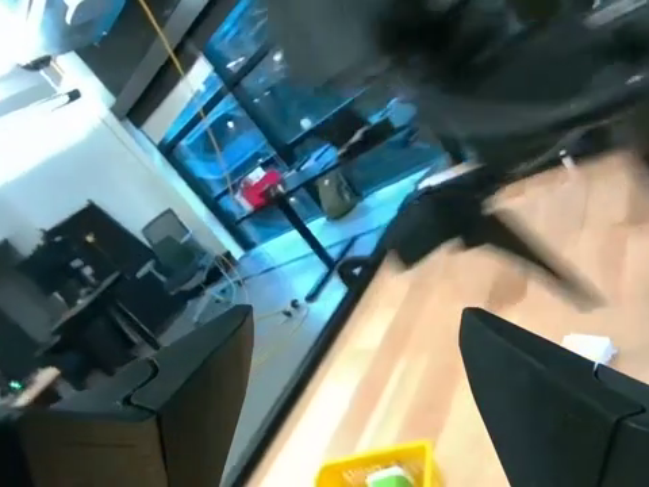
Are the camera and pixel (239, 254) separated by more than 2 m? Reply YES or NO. YES.
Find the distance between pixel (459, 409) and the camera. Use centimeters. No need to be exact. 42 cm.
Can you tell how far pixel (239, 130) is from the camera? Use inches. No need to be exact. 172 in.
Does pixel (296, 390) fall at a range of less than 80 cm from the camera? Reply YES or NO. YES.
